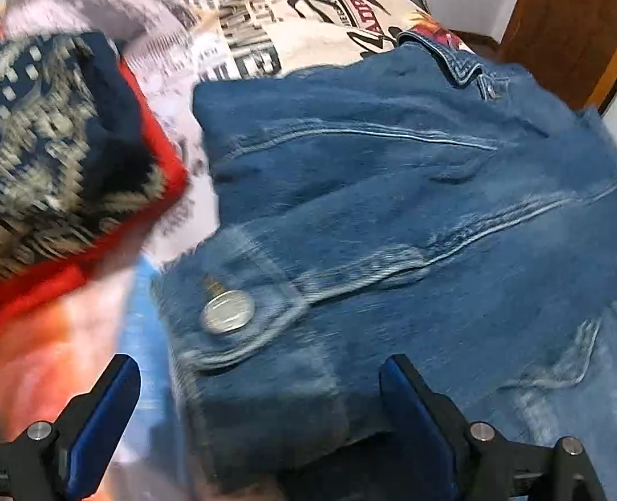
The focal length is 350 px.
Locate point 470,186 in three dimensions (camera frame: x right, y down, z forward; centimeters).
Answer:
(10.1, -4.0, 19.8)

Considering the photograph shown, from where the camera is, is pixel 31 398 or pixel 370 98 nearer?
pixel 31 398

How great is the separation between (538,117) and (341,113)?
0.806ft

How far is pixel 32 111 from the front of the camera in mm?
158

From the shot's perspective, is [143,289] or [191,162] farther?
[191,162]

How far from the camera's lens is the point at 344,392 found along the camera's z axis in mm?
108

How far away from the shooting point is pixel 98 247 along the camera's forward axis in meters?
0.203

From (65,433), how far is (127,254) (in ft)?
0.578

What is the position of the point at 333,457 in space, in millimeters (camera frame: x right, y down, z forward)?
(11, 70, 104)

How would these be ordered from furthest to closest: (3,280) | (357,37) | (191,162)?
1. (357,37)
2. (191,162)
3. (3,280)

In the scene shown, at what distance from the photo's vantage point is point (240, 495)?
108 mm

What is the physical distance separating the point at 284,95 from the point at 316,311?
15.6cm

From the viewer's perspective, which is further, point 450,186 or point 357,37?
point 357,37

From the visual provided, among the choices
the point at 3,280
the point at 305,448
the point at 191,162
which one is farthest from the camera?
the point at 191,162

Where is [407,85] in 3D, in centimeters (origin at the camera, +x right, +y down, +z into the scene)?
(8.4, -13.4, 25.5)

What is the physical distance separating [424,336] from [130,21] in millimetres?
463

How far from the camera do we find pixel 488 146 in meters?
0.241

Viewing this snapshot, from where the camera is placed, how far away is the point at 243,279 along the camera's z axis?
12.8 centimetres

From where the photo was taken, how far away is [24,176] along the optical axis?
0.143m

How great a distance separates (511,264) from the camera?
0.159 meters

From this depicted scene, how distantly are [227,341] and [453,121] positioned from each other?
0.234m

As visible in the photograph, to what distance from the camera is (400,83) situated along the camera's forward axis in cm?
25.5

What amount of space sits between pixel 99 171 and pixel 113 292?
0.283 ft
